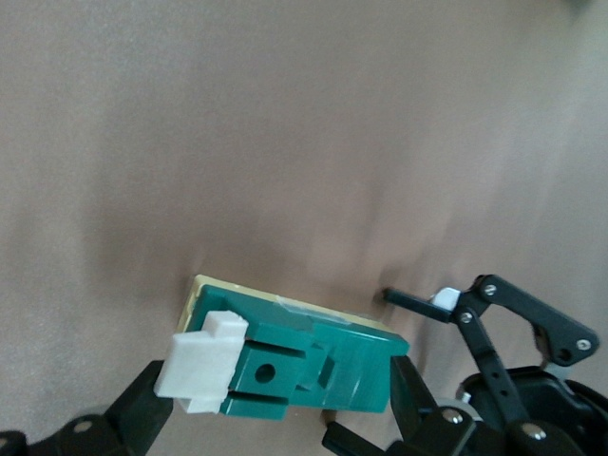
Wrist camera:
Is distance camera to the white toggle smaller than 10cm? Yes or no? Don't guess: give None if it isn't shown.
no
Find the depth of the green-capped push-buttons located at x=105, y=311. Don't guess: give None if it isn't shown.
None
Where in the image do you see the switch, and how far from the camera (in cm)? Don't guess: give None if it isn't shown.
x=313, y=366, 18cm
